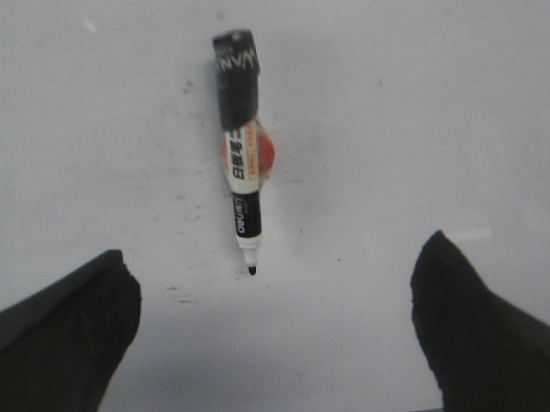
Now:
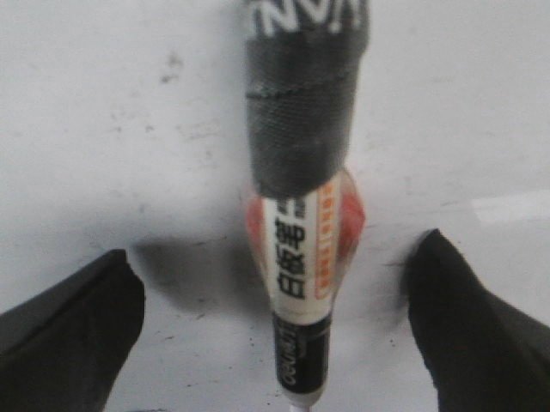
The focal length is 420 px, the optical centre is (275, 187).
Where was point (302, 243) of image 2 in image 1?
[240, 150]
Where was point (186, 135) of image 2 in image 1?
[192, 115]
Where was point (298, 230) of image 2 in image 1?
[238, 144]
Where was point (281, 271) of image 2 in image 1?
[233, 166]
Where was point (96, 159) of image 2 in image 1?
[152, 128]
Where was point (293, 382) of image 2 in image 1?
[243, 231]
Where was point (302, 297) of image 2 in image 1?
[243, 178]
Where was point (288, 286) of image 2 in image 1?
[237, 173]
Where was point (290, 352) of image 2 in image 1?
[240, 211]
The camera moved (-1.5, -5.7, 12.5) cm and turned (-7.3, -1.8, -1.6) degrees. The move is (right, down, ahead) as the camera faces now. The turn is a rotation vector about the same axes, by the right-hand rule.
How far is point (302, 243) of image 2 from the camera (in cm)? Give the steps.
In image 1: (240, 150)
Lens distortion: small
Without the rotation = (240, 150) rotated by (7.3, 1.8, 1.6) degrees = (255, 94)
Shift in y = 94 - 243 = -149 px
Pixels from centre = 94 - 187 = -93 px
Depth = (focal length * move down - pixels from centre * move ahead) / shift = (420 * (-5.7) - (-93) * 12.5) / (-149) = (-2394 - (-1162.5)) / (-149) = -1231.5 / (-149) = 8.3 cm
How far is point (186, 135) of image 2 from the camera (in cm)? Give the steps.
In image 1: (192, 115)
Lens distortion: small
Without the rotation = (192, 115) rotated by (7.3, 1.8, 1.6) degrees = (206, 57)
Shift in y = 57 - 135 = -78 px
Pixels from centre = 57 - 187 = -130 px
Depth = (focal length * move down - pixels from centre * move ahead) / shift = (420 * (-5.7) - (-130) * 12.5) / (-78) = (-2394 - (-1625)) / (-78) = -769 / (-78) = 9.9 cm
